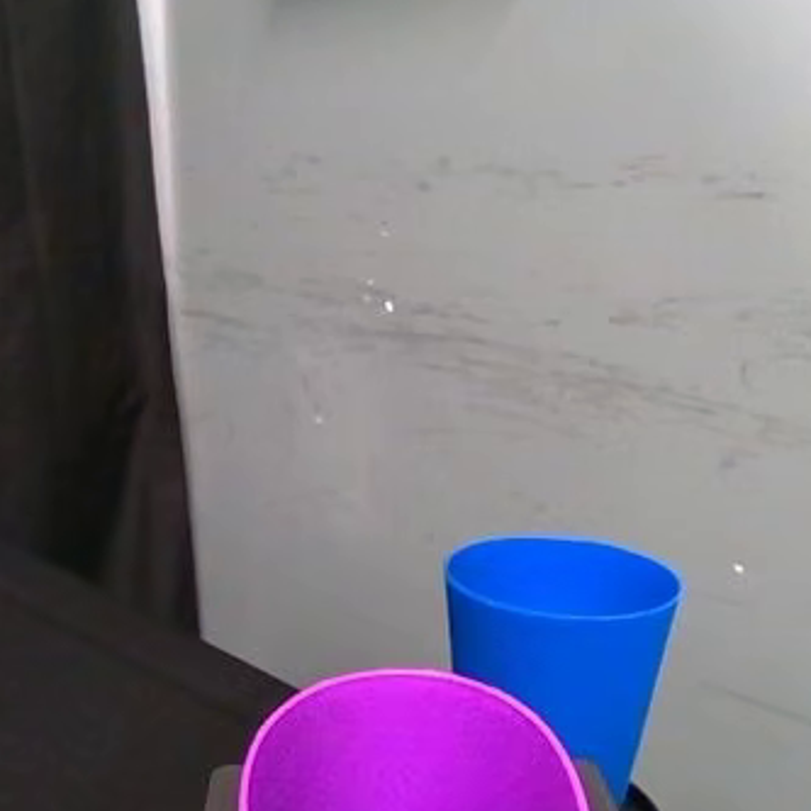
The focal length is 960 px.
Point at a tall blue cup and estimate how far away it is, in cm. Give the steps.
Pixel: (561, 619)
Edge pixels: (449, 626), (656, 682)
Apparent size = sqrt((656 - 449)**2 + (682 - 626)**2) = 214 px
Actual size ~ 5.5 cm
Depth = focal length * actual size / apparent size = 960 * 5.5 / 214 = 24.7 cm
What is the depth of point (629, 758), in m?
0.257
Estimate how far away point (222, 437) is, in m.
1.016
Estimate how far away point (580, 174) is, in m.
0.655
